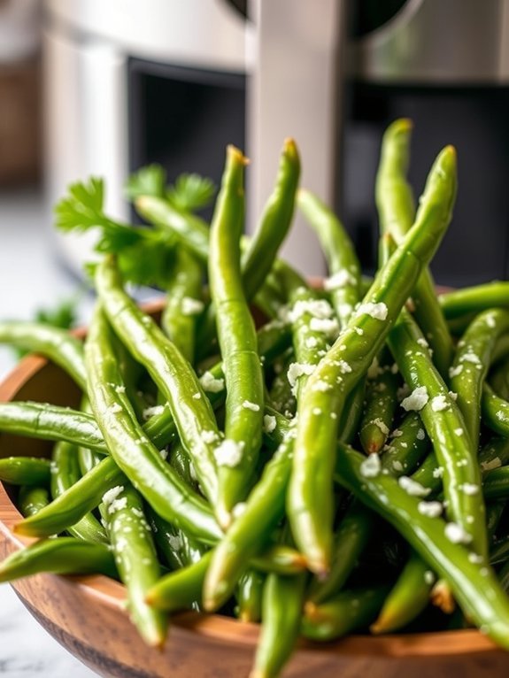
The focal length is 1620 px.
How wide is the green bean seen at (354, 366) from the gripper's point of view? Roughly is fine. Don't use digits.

ten millimetres

